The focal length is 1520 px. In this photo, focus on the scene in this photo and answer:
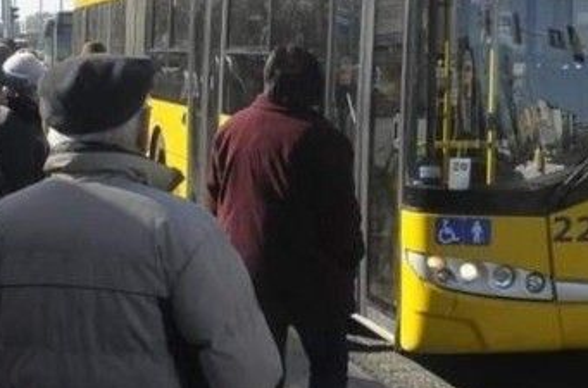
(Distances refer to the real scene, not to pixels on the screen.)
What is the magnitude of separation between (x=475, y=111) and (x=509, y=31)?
44 cm

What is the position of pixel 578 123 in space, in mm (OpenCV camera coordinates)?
(1452, -361, 7703)

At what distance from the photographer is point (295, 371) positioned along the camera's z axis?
28.3 ft

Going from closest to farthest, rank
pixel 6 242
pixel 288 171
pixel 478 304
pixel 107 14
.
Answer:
pixel 6 242
pixel 288 171
pixel 478 304
pixel 107 14

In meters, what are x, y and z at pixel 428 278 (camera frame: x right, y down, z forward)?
(0.69, 0.43, 7.73)

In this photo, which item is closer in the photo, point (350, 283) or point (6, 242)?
point (6, 242)

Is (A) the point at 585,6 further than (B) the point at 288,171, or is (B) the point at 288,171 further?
(A) the point at 585,6

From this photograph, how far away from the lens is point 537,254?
7671 mm

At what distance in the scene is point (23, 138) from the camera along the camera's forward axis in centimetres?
620

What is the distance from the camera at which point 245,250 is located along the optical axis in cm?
599

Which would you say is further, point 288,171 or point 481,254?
point 481,254

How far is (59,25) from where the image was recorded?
39415 mm

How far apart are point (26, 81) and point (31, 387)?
3.97m

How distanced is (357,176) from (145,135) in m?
5.61

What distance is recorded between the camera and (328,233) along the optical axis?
5.92 metres

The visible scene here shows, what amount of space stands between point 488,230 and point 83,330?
15.9ft

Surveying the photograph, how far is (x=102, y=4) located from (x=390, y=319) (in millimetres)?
15135

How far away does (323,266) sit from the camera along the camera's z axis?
596 cm

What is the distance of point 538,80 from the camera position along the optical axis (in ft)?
25.3

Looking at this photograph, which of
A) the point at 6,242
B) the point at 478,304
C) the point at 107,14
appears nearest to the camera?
the point at 6,242

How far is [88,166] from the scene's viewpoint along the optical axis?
3.13 meters

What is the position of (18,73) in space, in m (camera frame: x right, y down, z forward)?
(-1.29, -0.57, 7.15)

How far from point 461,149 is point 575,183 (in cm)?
60
